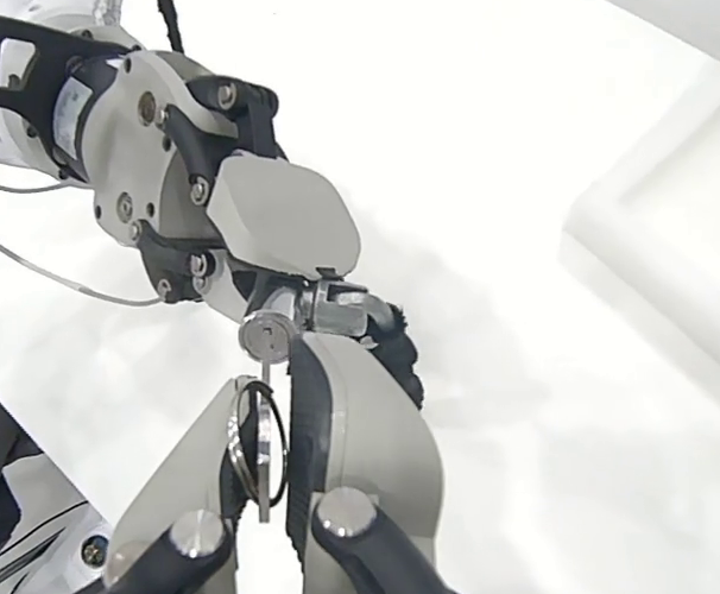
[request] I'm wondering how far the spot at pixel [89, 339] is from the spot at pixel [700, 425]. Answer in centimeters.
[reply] 50.8cm
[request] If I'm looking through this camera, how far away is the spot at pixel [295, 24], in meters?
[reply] 0.540m
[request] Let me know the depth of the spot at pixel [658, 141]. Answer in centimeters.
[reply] 42.5cm
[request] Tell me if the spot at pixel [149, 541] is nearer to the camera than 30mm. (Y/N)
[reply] N
